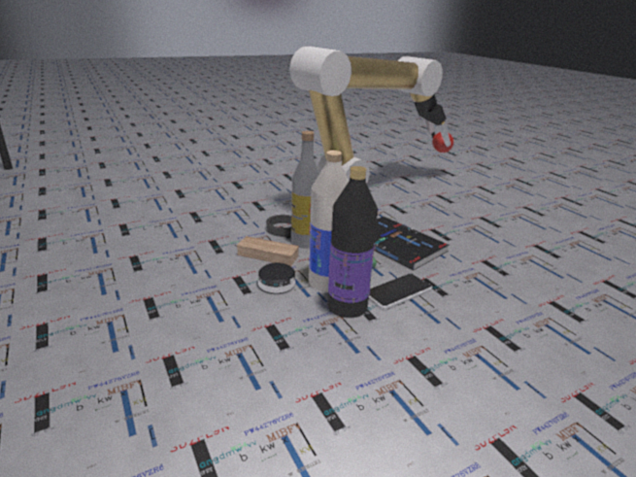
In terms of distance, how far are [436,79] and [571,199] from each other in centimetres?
64.4

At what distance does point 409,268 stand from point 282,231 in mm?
360

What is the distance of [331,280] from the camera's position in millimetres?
921

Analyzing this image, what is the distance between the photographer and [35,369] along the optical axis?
0.781 m

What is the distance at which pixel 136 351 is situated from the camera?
0.829 metres

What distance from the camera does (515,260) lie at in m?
1.173

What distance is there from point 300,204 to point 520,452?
0.705 meters

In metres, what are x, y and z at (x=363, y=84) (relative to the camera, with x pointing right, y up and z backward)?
(0.127, 0.428, -1.239)

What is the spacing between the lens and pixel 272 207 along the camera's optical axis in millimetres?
1421

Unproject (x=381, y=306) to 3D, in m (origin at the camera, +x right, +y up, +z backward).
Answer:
(0.136, -0.146, -0.967)

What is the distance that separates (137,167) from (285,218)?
741 mm

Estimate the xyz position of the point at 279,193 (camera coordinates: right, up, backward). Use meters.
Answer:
(-0.132, 0.152, -1.522)

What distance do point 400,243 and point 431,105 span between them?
0.574 metres

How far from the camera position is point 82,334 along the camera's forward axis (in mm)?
864

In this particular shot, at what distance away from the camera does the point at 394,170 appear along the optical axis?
5.829ft

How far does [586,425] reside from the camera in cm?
71.8

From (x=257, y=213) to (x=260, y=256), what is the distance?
283 mm

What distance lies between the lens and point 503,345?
34.60 inches
